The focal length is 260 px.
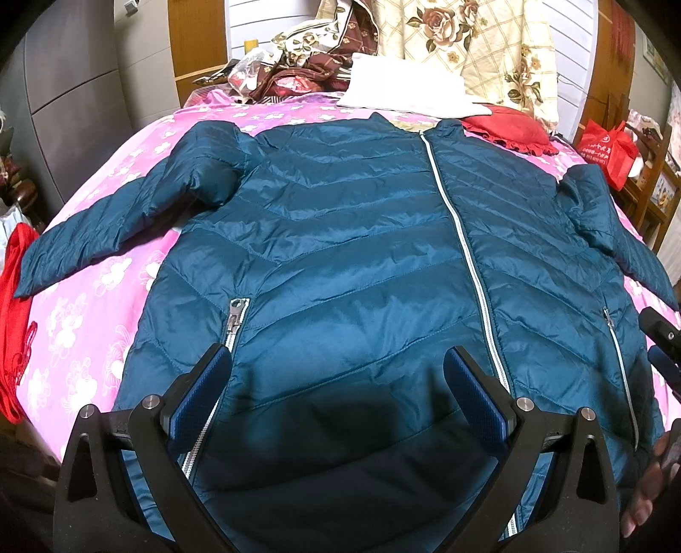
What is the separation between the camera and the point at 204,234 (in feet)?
0.69

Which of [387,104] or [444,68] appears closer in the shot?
[387,104]

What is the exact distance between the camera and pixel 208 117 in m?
0.55

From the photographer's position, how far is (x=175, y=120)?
0.52 metres

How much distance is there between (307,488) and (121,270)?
0.27 m

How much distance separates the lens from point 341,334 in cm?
15.5

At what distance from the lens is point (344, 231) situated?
0.714 ft

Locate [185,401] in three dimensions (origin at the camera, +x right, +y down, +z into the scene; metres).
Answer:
(-0.049, 0.040, 0.068)

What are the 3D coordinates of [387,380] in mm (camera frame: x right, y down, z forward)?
(28, 58, 141)

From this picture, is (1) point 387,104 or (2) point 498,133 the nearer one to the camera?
(2) point 498,133

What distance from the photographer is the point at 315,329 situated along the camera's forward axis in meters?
0.16

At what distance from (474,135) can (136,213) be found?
2.294 feet

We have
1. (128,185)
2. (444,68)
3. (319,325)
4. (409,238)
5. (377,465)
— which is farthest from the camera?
(444,68)

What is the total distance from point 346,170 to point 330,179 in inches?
1.12

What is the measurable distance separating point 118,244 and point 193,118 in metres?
0.52

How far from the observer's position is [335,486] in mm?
103

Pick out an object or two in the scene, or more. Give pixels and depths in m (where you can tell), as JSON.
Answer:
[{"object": "pink flowered bed", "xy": [85, 306]}, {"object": "red cloth", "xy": [13, 319]}, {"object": "red cushion", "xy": [511, 132], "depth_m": 0.514}, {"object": "red bag", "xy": [609, 149]}, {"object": "large teal quilted puffer jacket", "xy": [353, 255], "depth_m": 0.195}, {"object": "flowered quilt", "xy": [468, 47]}]

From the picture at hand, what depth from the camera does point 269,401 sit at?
0.13m
